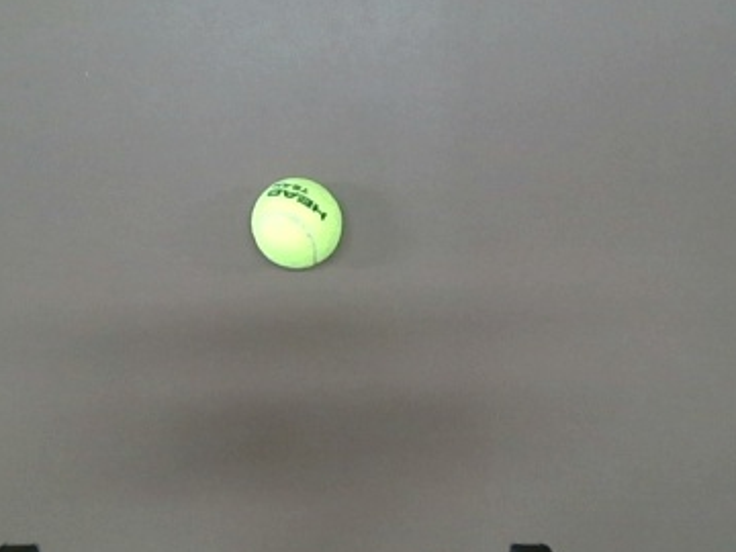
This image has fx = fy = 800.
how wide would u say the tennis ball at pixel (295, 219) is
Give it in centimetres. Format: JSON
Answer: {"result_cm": 6.3}
